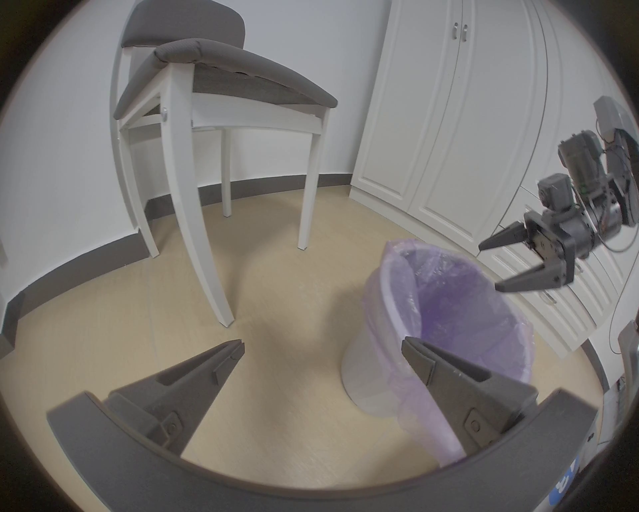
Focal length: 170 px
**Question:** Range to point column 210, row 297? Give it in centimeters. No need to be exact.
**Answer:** 26 cm

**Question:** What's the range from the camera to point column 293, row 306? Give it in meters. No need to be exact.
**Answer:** 0.40 m

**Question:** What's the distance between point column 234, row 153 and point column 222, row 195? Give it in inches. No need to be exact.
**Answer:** 9 in

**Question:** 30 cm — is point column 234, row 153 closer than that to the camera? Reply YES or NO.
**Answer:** NO

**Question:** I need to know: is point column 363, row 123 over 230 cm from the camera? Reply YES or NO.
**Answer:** NO

